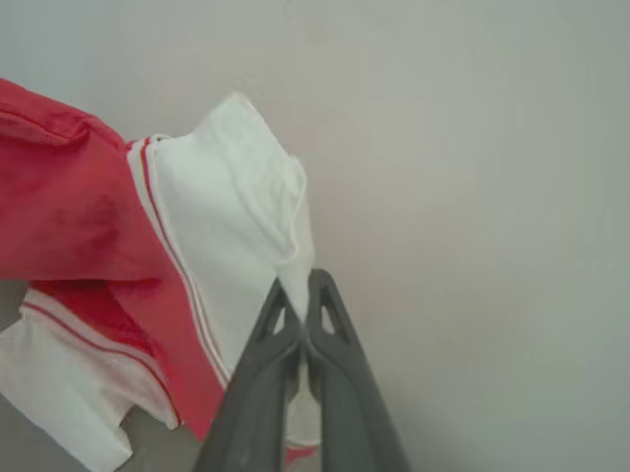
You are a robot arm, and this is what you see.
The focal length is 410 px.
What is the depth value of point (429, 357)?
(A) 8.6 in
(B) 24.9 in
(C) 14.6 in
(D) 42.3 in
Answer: (C) 14.6 in
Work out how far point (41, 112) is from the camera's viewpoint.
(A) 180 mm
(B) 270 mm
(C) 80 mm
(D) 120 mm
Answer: (A) 180 mm
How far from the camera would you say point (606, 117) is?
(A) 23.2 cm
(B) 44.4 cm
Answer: (A) 23.2 cm
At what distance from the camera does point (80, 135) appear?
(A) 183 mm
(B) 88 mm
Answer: (A) 183 mm
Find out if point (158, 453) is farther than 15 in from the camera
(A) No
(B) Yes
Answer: (A) No
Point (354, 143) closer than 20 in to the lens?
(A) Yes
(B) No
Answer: (A) Yes
